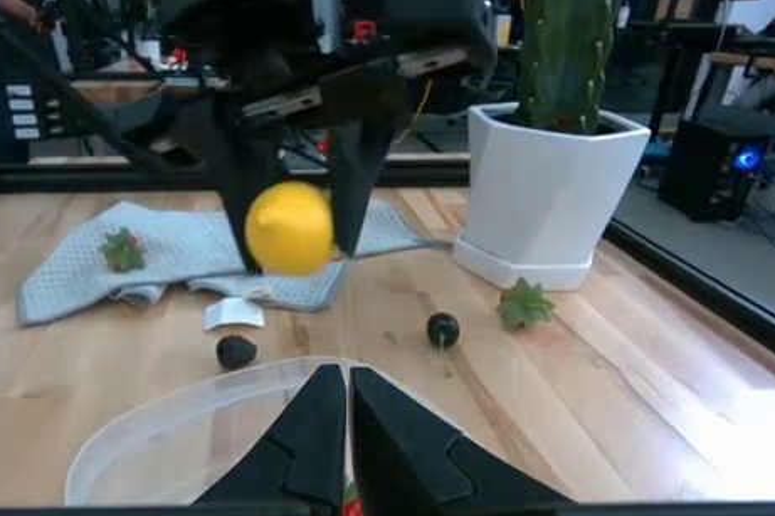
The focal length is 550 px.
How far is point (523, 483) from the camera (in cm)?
6.2
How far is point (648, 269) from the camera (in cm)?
52.5
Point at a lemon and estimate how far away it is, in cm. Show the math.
Position in the image: (288, 221)
Edge pixels: (289, 182), (289, 274)
Apparent size = 274 - 182 = 92 px
Real size ≈ 3.9 cm
Depth = focal length × real size / apparent size = 550 × 3.9 / 92 = 23.3 cm
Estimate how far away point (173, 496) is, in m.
0.28
